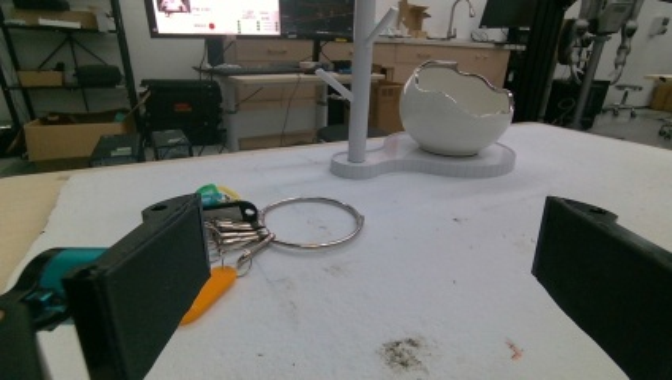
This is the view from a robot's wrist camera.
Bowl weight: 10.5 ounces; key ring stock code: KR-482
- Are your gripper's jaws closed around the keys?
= No, they aren't.
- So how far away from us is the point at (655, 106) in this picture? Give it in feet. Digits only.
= 11.4
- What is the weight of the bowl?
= 10.5 ounces
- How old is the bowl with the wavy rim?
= Can't tell from the photo.
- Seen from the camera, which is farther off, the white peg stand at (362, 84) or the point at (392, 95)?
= point at (392, 95)
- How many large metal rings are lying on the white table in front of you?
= There is one large metal ring.
